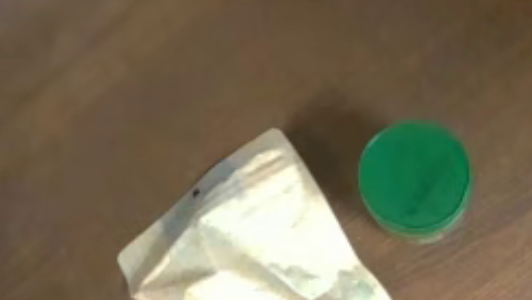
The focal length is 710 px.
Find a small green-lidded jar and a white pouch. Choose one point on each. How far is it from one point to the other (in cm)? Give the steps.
Small green-lidded jar: at (415, 168), depth ≈ 41.6 cm
White pouch: at (242, 259), depth ≈ 47.1 cm
Difference in the image plane ≈ 12.3 cm
Depth difference = 47.1 - 41.6 = 5.5 cm
Total distance = √(difference in the image plane² + depth difference²) = √(12.3² + 5.5²) = 13.5 cm
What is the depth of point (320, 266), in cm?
47.5
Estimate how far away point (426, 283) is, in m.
0.476
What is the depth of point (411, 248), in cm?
48.4
